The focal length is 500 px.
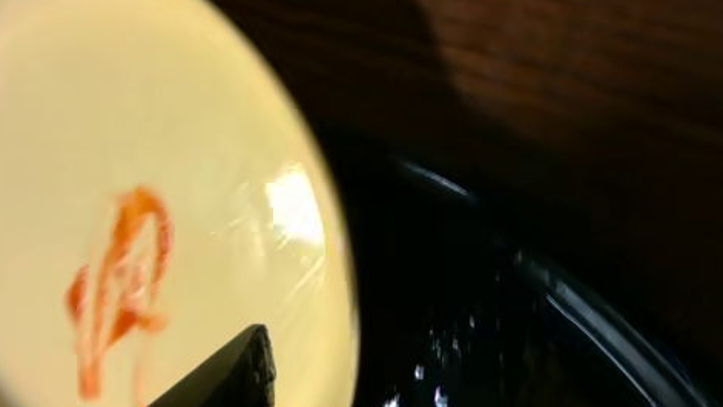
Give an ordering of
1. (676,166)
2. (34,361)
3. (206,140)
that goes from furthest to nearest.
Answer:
1. (34,361)
2. (206,140)
3. (676,166)

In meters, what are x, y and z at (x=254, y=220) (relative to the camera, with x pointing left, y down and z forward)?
(0.030, 0.005, 0.142)

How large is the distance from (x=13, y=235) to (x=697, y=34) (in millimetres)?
218

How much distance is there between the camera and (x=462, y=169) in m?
0.140

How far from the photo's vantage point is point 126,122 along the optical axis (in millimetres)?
150

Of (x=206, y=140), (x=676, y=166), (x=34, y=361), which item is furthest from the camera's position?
(x=34, y=361)

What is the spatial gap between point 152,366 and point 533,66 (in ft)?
0.492

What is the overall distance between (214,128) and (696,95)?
125mm

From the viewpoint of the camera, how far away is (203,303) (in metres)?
0.154

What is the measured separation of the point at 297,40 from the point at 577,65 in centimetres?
8.6

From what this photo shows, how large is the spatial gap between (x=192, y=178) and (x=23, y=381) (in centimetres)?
10.8

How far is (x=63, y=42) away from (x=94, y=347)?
10.0 cm

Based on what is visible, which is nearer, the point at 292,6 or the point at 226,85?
the point at 226,85

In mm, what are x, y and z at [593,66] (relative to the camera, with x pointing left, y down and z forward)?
(-61, -36, 125)

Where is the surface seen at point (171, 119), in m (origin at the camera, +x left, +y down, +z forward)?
(0.054, -0.024, 0.144)

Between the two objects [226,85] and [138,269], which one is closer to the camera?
[226,85]

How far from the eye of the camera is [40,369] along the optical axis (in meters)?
0.184

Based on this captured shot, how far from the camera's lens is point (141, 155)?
15.2 centimetres

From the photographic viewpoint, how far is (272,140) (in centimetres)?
13.3

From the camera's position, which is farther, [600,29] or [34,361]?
[34,361]

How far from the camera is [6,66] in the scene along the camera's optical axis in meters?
0.156

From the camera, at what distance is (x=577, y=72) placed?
12.7 cm

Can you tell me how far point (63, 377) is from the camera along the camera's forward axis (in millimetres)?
182
